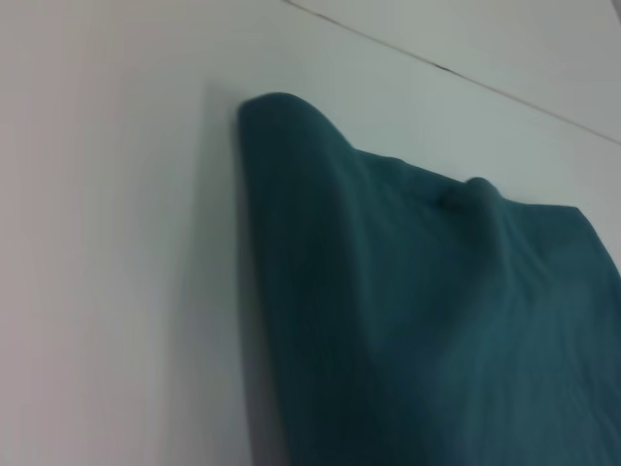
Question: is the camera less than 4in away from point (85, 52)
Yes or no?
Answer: no

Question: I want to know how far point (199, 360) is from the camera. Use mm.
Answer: 207mm

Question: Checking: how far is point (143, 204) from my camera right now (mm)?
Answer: 217mm

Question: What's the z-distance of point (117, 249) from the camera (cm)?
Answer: 20.5cm

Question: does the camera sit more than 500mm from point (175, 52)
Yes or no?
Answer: no

